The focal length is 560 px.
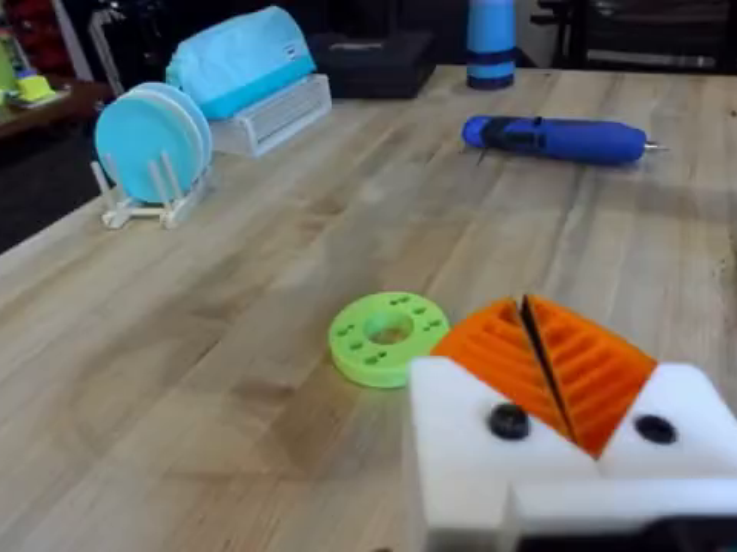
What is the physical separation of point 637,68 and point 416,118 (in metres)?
1.20

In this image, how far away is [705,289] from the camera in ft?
1.43

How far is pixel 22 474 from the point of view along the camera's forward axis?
0.37m

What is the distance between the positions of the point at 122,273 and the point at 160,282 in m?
0.05

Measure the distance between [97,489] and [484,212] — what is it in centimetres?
41.0

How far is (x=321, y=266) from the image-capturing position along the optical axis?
0.52 m

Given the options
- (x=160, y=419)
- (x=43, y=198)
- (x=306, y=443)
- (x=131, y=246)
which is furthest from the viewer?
(x=43, y=198)

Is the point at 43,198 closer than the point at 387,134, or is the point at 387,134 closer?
the point at 387,134

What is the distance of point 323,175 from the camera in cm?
67.5

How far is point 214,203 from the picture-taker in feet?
2.13

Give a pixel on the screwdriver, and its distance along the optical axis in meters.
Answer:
(556,138), 0.620 meters

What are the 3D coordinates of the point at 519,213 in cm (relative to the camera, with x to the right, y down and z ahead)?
(15.2, -6.3, 55.7)

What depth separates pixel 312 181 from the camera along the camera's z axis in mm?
667

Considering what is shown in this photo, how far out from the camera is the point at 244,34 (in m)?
0.74

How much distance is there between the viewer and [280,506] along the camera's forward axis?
0.33 meters

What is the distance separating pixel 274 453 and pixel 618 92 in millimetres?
709

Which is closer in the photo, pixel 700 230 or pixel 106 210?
pixel 700 230

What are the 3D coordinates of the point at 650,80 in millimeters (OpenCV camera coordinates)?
(419, -291, 818)
